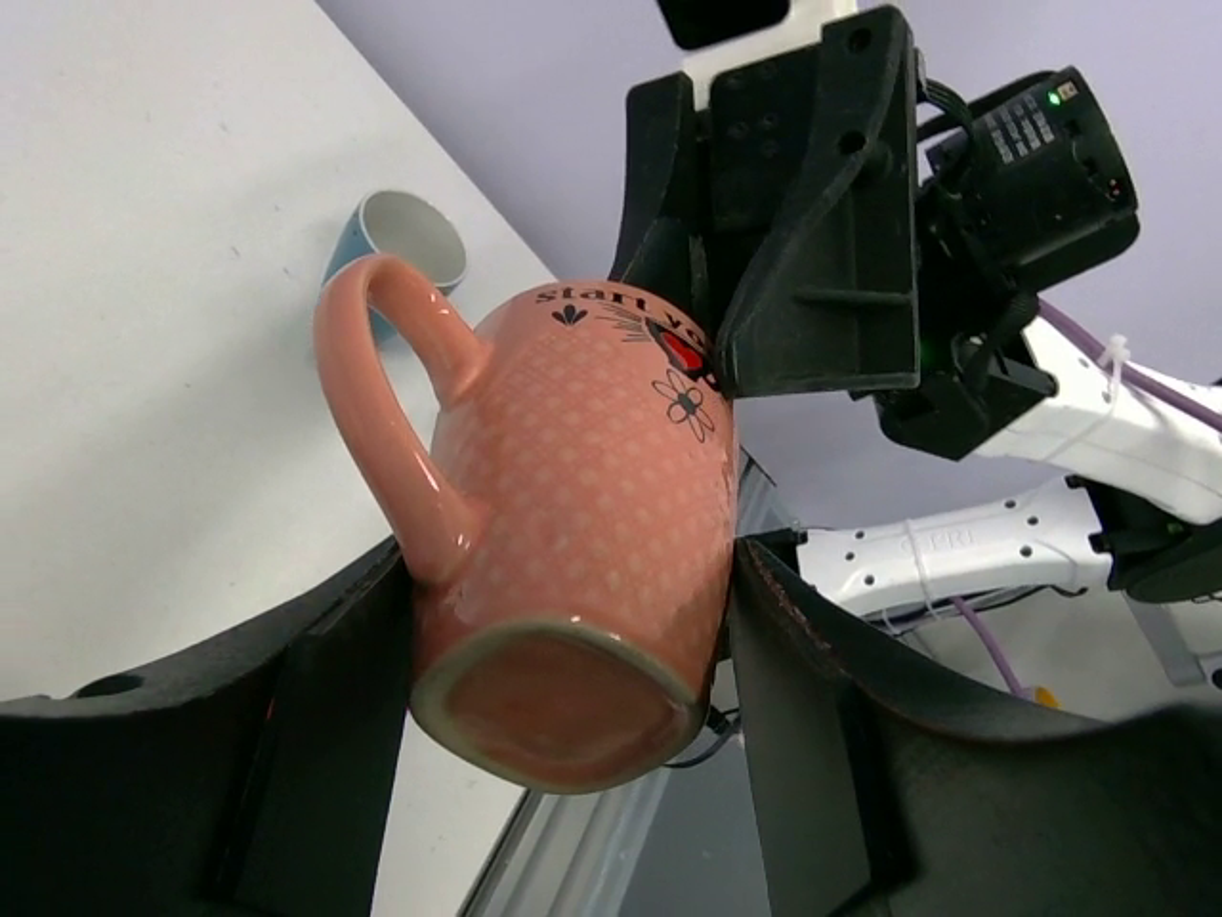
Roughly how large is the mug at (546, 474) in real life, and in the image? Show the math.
True span ≈ 9.4 cm
Endpoints: (501, 307), (630, 779)
Span in pixels = sqrt((630 - 501)^2 + (779 - 307)^2) = 489 px
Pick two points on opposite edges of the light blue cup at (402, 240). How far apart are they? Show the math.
True span ≈ 8.5 cm
Endpoints: (340, 235), (462, 245)
Span in pixels = sqrt((462 - 340)^2 + (245 - 235)^2) = 122 px
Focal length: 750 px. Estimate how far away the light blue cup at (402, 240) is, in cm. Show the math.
Distance = focal length * true span / span in pixels = 750 * 8.5 / 122 = 52.3 cm
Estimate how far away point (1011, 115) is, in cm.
25.0
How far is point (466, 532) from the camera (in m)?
0.116
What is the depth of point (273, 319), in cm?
52.4
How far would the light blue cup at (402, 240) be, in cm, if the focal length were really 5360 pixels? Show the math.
Distance = focal length * true span / span in pixels = 5360 * 8.5 / 122 = 373.4 cm
